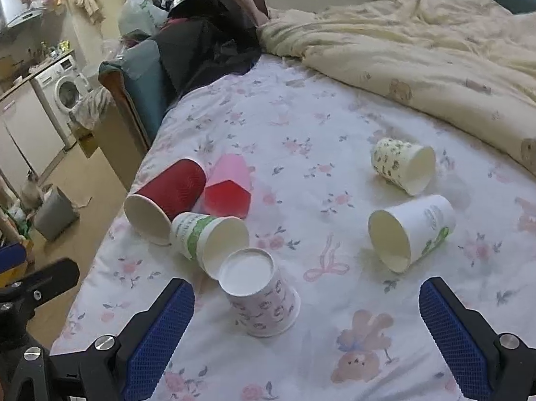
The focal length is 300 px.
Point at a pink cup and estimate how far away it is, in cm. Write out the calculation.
Pixel: (228, 184)
Edge pixels: (206, 183), (251, 187)
Span in the image = √((251 - 206)² + (187 - 183)²) = 45 px
Real span ≈ 5.8 cm
Depth = focal length · real span / span in the image = 300 · 5.8 / 45 = 38.7 cm
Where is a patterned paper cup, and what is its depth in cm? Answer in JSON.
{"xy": [407, 165], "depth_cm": 35.0}
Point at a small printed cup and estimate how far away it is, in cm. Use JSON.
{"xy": [404, 232], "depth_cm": 26.5}
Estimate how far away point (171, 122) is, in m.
0.611
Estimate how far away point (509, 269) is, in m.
0.261
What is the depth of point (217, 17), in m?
1.000
